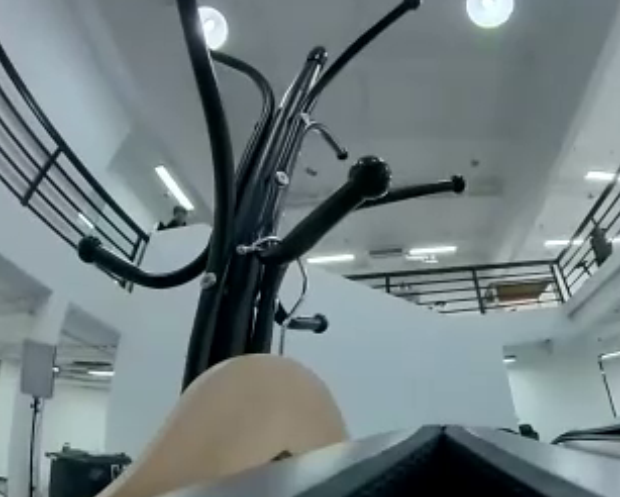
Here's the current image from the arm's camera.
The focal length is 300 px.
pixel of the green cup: no green cup in this image
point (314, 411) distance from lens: 0.14 metres
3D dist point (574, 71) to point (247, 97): 4.53 metres
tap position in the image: no tap visible
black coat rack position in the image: (231, 235)
